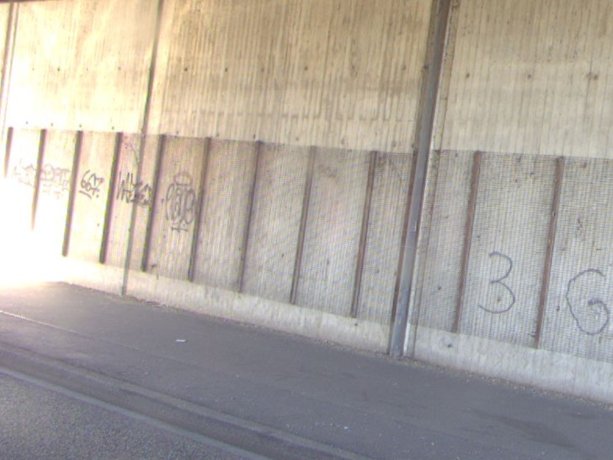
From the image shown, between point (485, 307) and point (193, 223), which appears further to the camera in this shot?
point (193, 223)

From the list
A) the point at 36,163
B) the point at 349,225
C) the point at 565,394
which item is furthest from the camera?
the point at 36,163

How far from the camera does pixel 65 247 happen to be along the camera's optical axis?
49.1 ft

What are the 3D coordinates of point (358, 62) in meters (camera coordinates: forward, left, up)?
(10.83, -0.68, 2.05)

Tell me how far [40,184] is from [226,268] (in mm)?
4968

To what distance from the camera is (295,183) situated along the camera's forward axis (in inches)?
449

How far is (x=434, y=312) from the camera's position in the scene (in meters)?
9.62

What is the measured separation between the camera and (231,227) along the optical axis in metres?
12.2

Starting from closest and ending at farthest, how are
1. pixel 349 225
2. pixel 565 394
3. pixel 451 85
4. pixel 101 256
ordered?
pixel 565 394, pixel 451 85, pixel 349 225, pixel 101 256

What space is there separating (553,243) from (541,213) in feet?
1.23

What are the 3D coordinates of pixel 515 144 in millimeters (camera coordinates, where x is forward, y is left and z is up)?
(9026, -2291, 929)

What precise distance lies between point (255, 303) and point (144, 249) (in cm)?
255

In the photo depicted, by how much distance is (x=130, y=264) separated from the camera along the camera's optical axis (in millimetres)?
13805

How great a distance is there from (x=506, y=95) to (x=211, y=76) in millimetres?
5069

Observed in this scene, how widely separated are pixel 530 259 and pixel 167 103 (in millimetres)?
6748

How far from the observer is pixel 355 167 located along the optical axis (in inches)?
420

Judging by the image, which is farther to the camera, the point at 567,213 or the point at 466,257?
the point at 466,257

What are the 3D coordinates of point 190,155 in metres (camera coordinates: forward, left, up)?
(12.97, 1.61, 1.04)

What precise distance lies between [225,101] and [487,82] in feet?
14.7

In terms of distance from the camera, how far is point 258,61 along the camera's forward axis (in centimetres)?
1215

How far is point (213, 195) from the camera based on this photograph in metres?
12.5

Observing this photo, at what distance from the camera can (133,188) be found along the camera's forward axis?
13884 millimetres

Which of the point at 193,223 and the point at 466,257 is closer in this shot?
the point at 466,257
